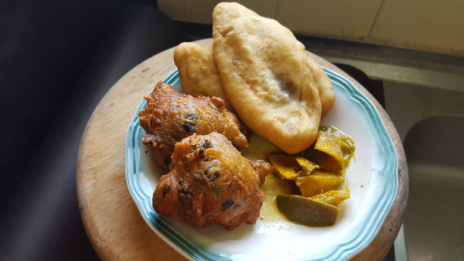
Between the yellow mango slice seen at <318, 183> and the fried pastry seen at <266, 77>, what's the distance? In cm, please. 10.2 centimeters
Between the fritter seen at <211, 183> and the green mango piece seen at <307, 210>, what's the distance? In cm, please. 9.3 centimeters
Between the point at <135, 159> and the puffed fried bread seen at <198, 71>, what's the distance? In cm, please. 9.9 centimeters
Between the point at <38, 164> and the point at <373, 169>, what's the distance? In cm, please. 34.2 centimeters
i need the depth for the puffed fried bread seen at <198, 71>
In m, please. 0.429 meters
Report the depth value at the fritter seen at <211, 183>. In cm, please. 34.0 centimeters
